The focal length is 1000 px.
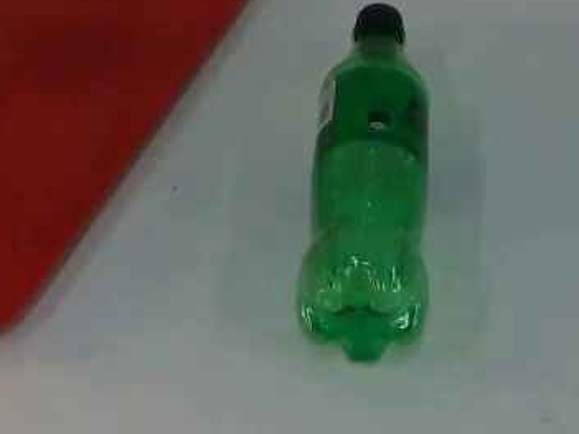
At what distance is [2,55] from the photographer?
0.666 m

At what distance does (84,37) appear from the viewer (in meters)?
0.675

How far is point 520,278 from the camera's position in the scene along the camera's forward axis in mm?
508

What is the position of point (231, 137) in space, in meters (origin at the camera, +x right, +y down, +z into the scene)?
(-0.033, -0.046, 0.601)

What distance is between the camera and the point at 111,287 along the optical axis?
0.524 metres

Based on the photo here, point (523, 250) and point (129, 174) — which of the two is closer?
point (523, 250)

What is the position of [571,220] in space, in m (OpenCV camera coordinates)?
(0.152, 0.001, 0.533)

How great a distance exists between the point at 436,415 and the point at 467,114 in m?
0.217

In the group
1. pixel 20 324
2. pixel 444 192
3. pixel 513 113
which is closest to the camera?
pixel 20 324

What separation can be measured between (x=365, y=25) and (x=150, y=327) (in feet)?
0.746

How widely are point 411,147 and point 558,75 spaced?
0.546 feet

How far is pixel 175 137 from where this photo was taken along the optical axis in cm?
60.4

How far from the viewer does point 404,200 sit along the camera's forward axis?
48.1cm

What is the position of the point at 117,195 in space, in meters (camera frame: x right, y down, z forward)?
(-0.094, -0.011, 0.573)

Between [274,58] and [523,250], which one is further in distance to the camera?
[274,58]

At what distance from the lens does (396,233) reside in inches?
18.31

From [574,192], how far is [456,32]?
0.162m

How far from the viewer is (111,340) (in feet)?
1.637

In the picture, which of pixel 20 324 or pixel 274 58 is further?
pixel 274 58

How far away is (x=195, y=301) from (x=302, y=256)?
0.199ft

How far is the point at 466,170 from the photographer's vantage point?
567 millimetres

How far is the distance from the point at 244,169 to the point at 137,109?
8.2cm

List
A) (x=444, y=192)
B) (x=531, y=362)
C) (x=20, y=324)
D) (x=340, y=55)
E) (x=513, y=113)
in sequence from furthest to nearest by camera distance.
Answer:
(x=340, y=55) → (x=513, y=113) → (x=444, y=192) → (x=20, y=324) → (x=531, y=362)
